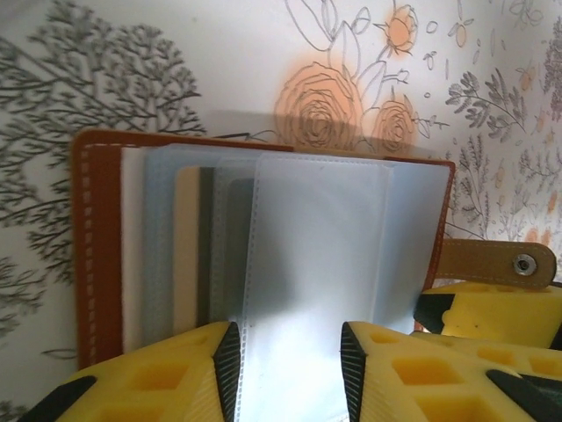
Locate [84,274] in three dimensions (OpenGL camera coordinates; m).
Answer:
(-0.045, -0.014, -0.076)

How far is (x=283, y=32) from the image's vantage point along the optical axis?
0.327 feet

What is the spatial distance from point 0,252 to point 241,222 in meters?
0.05

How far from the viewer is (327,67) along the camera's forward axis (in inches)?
4.43

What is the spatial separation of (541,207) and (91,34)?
0.33m

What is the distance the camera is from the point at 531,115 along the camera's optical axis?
0.23 m

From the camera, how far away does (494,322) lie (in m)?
0.15

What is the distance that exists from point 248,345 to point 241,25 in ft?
0.29

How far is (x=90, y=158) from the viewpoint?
2.87 inches

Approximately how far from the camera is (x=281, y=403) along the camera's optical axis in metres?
0.11

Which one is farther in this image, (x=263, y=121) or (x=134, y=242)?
(x=263, y=121)

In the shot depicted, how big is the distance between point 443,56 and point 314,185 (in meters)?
0.10

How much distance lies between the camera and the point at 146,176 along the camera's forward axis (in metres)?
0.08

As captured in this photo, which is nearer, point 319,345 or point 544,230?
point 319,345

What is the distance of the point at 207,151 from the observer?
82 millimetres

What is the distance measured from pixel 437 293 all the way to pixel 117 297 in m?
0.14

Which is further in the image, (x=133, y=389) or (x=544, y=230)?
(x=544, y=230)

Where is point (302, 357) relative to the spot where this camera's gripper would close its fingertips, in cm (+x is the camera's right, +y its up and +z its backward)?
(0.4, -1.4, -2.0)

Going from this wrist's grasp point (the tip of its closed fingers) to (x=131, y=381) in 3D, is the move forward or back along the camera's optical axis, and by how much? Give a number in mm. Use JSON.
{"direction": "back", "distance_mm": 30}

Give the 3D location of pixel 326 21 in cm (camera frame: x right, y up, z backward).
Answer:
(1.3, 6.1, -10.9)

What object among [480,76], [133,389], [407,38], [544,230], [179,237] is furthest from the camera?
[544,230]

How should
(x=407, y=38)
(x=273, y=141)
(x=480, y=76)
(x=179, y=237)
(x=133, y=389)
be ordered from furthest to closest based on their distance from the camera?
1. (x=480, y=76)
2. (x=407, y=38)
3. (x=273, y=141)
4. (x=179, y=237)
5. (x=133, y=389)

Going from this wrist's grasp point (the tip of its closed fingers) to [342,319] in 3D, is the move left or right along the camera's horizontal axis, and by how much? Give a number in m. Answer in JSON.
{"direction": "right", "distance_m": 0.019}

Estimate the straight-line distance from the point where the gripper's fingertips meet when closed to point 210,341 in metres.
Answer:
0.03

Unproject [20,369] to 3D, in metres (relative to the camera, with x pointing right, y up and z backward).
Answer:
(-0.058, -0.035, -0.074)

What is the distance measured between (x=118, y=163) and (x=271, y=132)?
46mm

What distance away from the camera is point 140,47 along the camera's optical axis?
7.7cm
